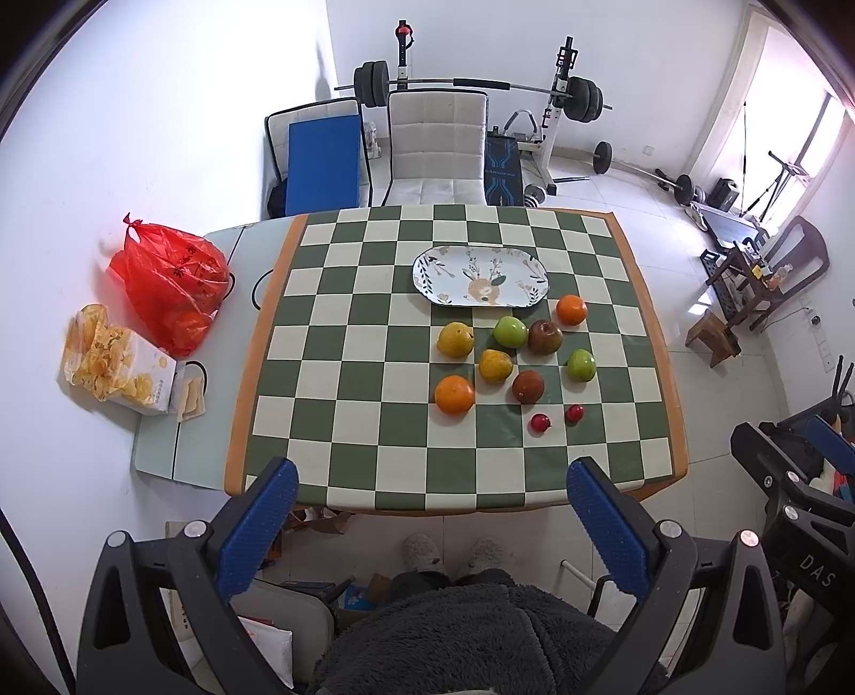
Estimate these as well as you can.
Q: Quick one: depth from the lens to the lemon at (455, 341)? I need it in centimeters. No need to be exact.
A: Maybe 53 centimeters.
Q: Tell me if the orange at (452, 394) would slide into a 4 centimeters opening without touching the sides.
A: nope
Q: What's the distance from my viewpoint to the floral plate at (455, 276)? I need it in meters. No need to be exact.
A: Around 0.65 meters.
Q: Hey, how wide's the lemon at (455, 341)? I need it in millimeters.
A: roughly 59 millimeters
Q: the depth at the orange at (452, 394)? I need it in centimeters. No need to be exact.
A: 51 centimeters.
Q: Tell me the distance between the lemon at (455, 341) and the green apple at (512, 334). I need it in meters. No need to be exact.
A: Around 0.10 meters, point to point.
